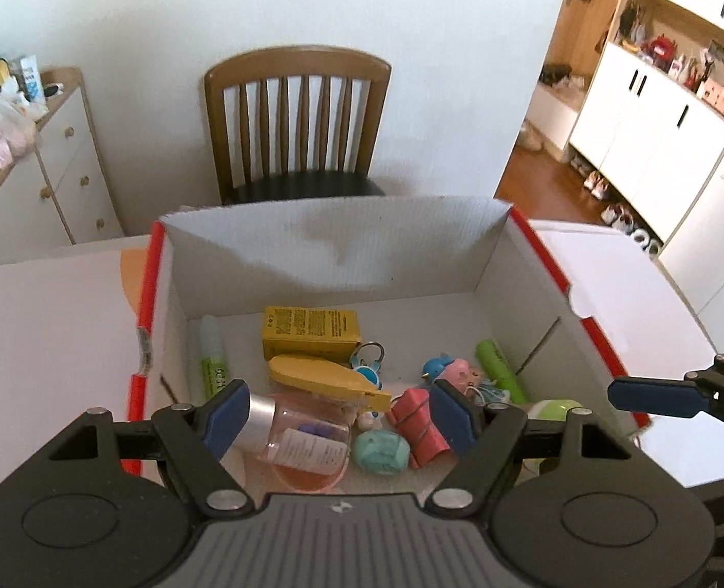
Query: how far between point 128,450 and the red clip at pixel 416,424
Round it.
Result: 0.20 m
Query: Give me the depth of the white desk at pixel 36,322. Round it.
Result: 0.26 m
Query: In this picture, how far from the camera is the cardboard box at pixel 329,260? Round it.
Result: 0.30 m
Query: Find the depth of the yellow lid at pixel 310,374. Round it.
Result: 0.24 m
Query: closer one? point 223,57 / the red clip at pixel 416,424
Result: The red clip at pixel 416,424
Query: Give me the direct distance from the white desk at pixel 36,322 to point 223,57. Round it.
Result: 0.74 m
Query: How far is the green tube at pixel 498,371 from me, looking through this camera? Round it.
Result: 0.30 m
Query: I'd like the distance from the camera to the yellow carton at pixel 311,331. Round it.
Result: 0.28 m
